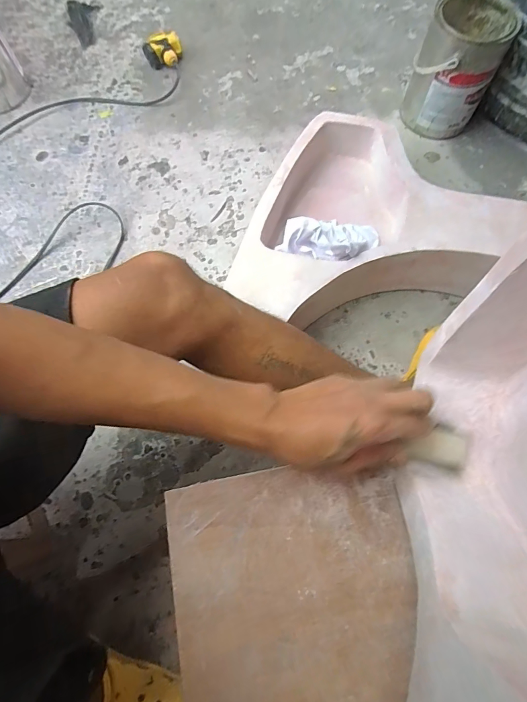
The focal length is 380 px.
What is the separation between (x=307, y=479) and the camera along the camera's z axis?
381 millimetres

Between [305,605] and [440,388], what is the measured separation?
242 mm

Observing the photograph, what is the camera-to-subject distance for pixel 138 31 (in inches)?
42.02

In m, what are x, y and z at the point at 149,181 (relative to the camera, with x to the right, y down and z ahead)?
(-0.254, -0.378, 0.862)

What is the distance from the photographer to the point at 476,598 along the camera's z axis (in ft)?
0.747

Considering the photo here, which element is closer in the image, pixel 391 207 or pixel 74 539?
pixel 74 539

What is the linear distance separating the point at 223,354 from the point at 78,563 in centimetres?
43.9

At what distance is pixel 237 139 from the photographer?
2.989 ft

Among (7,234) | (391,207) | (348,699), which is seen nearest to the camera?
(348,699)

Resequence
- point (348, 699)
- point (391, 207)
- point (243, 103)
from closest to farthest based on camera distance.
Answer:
point (348, 699)
point (391, 207)
point (243, 103)

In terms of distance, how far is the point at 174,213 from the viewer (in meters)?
0.839

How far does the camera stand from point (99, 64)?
1011 mm

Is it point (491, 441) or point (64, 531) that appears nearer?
point (491, 441)

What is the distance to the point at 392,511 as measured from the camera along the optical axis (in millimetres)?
370

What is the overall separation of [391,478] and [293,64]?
1.074 meters

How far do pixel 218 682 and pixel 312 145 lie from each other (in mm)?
814

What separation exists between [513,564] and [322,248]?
0.520 meters

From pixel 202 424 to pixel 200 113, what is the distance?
0.911 metres

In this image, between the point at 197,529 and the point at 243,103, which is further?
the point at 243,103

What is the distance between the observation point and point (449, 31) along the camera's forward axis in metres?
0.738

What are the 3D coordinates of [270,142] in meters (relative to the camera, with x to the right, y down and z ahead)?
(0.018, -0.488, 0.900)

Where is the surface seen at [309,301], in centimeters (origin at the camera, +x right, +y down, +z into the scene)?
(7.5, -8.1, 62.0)

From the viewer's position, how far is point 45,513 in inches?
24.75
